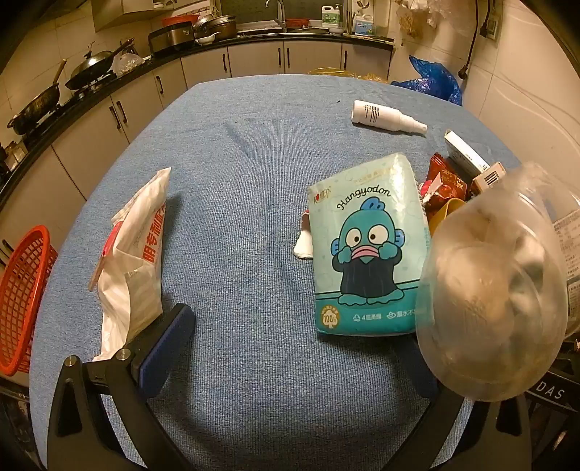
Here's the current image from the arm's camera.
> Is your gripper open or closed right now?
It's open.
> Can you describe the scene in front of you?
I'm looking at a table covered in blue cloth in a kitchen, with a crumpled white printed packet on the left and a group of items on the right, including a teal pack with a cartoon character and a translucent plastic container. Behind the table, a dark counter with pale cabinets runs along the walls, with pans on the left side.
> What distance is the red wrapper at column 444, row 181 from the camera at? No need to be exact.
Roughly 4 inches.
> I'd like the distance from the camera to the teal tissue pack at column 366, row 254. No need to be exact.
Roughly 3 inches.
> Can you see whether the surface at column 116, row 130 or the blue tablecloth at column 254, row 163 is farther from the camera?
The surface at column 116, row 130.
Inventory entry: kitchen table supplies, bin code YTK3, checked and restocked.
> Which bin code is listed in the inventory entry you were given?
The bin code listed is YTK3.
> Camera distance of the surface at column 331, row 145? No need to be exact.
Roughly 8 inches.
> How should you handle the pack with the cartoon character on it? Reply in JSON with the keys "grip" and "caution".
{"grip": "gentle pinch across the sides", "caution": "avoid squashing the soft pack or knocking the items next to it"}
